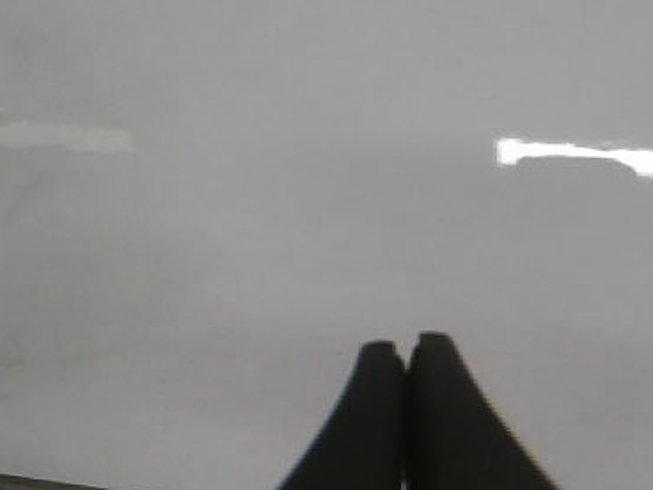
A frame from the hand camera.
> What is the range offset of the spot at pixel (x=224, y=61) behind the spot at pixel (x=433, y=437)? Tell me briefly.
Something like 213 millimeters.
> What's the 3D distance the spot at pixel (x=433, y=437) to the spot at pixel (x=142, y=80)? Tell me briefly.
Straight line: 247 millimeters.
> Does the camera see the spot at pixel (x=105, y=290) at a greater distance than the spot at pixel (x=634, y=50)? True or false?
true
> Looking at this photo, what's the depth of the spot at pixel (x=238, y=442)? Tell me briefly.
Its depth is about 315 millimeters.
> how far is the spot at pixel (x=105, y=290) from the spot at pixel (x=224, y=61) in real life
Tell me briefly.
Estimated: 93 millimeters.
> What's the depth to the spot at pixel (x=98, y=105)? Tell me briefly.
317 millimeters from the camera.
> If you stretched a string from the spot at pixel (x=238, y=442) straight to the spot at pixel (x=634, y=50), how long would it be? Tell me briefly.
It comes to 188 millimeters.
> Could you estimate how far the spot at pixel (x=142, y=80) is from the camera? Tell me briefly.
Close to 311 millimeters.
